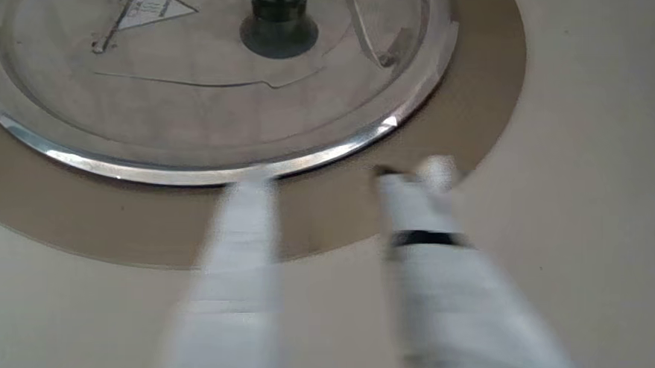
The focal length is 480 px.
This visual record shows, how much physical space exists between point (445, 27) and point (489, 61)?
28mm

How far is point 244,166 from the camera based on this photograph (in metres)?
0.19

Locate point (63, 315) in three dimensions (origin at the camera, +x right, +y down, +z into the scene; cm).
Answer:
(-8.8, 4.4, 15.2)

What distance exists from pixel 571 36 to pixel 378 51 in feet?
0.33

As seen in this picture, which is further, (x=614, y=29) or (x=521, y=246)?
(x=614, y=29)

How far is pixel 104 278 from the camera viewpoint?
161 mm

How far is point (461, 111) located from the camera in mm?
218

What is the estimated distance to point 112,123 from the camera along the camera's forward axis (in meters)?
0.20

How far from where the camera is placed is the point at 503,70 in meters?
0.23

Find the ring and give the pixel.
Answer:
(31, 191)

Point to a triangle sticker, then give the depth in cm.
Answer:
(150, 6), 24.7 cm

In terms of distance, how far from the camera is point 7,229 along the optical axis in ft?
0.56

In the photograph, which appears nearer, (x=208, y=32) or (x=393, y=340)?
(x=393, y=340)

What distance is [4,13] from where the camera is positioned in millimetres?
234

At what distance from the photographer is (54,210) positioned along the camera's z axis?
0.17 m

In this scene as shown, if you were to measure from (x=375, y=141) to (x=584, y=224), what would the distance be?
85 millimetres

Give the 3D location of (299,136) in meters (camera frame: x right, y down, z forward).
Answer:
(-0.012, -0.020, 0.201)

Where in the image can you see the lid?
[195,96]

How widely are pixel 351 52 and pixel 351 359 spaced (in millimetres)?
146
